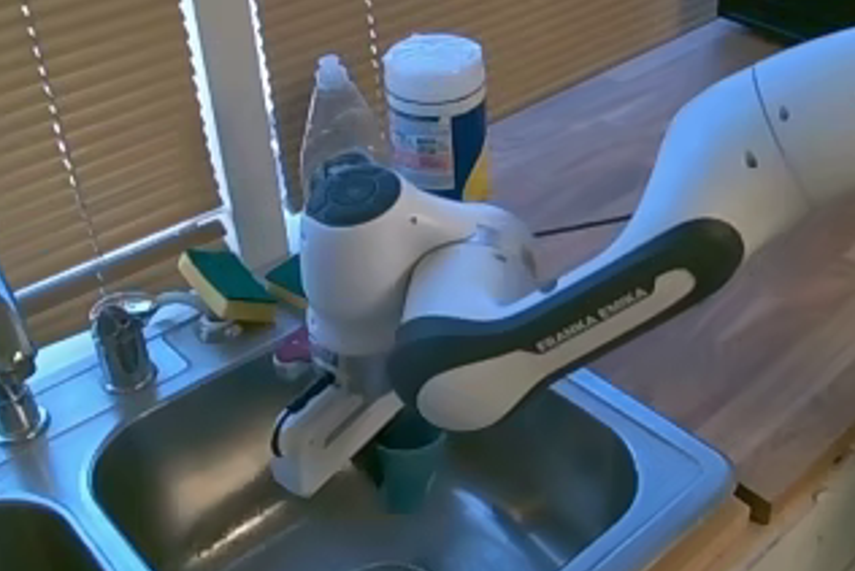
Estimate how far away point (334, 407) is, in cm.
85.6
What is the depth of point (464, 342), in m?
0.719
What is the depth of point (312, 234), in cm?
77.8
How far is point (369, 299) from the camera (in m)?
0.796
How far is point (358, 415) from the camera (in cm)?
89.2
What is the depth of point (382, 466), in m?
0.984
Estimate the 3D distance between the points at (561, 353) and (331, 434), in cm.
25.0
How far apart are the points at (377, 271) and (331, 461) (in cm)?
19.9
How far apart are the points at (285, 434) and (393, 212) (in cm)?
20.6
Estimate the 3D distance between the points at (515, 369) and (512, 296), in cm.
6.4
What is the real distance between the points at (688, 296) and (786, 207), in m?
0.086
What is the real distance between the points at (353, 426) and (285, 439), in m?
0.068
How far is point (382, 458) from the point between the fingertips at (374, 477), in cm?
3.7
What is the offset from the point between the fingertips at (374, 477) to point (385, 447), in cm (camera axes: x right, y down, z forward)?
1.4, -3.5, -3.0
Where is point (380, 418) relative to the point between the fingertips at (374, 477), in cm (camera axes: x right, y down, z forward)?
1.5, -7.3, -7.9
